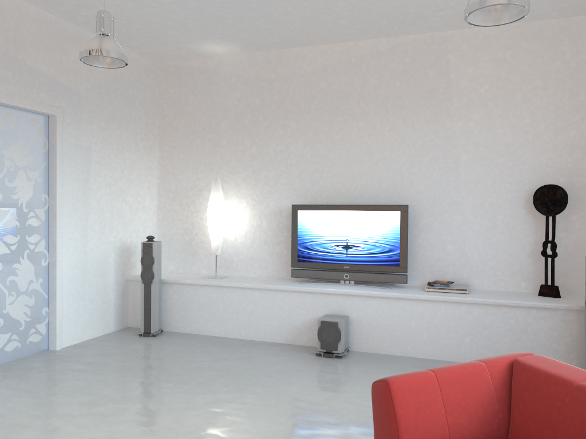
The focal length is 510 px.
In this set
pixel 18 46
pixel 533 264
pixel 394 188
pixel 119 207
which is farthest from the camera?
pixel 119 207

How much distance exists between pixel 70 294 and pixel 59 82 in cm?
228

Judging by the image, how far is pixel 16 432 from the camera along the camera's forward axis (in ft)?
11.0

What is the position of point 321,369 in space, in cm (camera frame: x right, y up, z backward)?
(27, -141, -477)

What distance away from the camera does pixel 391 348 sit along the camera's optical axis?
5278mm

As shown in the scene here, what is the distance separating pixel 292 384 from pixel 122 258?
304 cm

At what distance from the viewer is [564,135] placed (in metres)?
5.23

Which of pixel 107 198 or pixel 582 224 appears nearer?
pixel 582 224

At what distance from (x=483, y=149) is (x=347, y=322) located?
7.81 feet

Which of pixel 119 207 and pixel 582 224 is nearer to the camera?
pixel 582 224

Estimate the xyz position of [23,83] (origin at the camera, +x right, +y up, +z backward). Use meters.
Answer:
(-2.62, 1.32, -4.93)

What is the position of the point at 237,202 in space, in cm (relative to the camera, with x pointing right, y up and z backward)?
(-72, 23, -655)

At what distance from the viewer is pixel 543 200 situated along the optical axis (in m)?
5.12

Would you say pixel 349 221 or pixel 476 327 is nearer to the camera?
pixel 476 327

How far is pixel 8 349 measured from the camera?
4.92 meters

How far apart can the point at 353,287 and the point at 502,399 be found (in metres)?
3.07

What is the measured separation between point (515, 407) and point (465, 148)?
3.62 m

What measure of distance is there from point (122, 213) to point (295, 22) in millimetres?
3087

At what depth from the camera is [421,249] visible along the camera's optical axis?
18.9ft

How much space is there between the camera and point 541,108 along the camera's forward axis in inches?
209

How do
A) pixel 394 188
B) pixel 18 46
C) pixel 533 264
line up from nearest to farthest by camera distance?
1. pixel 18 46
2. pixel 533 264
3. pixel 394 188

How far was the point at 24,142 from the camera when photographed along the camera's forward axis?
5056 mm

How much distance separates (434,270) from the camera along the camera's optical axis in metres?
5.70
